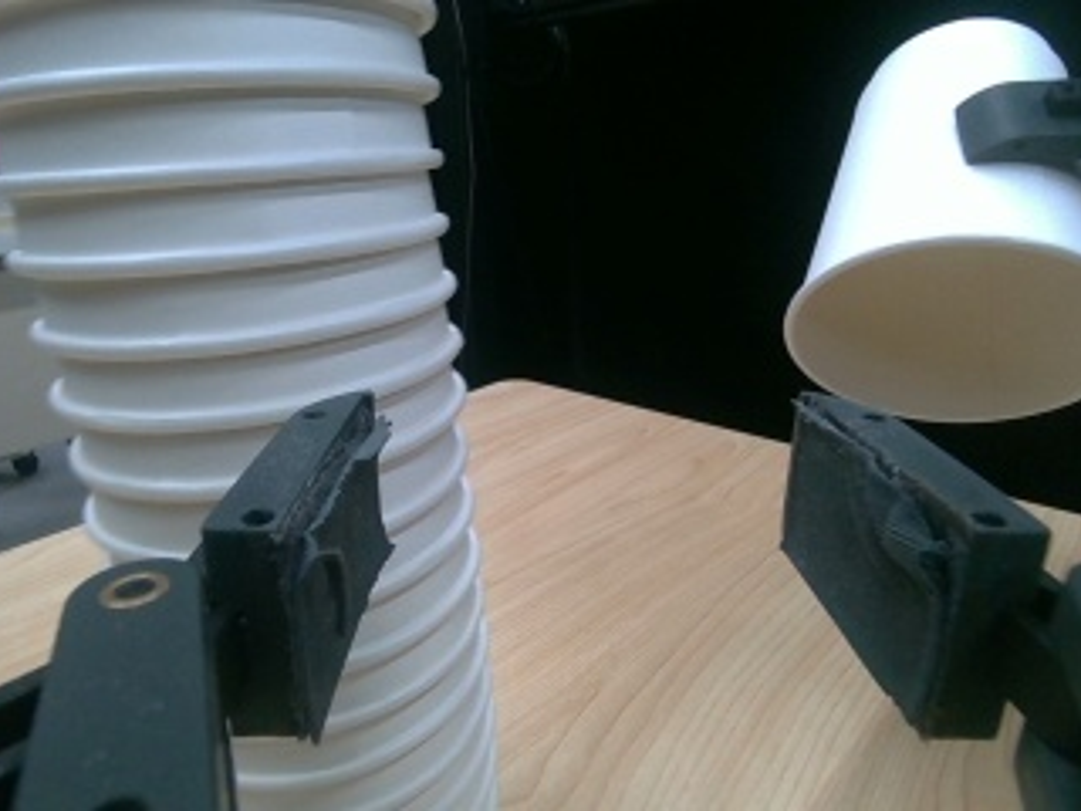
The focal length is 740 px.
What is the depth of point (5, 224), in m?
1.250
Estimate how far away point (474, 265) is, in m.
1.537
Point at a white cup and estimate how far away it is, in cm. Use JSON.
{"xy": [967, 315], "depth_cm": 21.1}
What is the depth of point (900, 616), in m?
0.077
